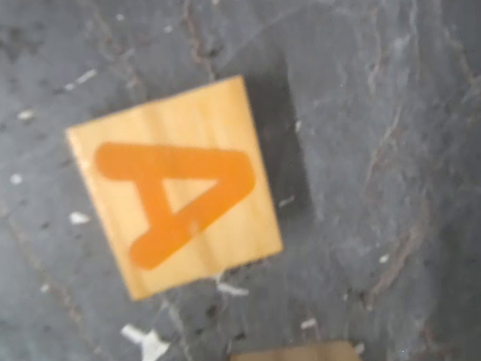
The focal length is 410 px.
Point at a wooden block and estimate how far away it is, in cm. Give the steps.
Location: (171, 162)
Edges: (153, 102), (208, 276)
Size in the image = √((208 − 153)² + (276 − 102)²) = 182 px
Actual size ≈ 2.9 cm
Depth = focal length × actual size / size in the image = 410 × 2.9 / 182 = 6.5 cm
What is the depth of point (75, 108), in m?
0.08
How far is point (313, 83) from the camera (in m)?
0.08
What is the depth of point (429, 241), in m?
0.10
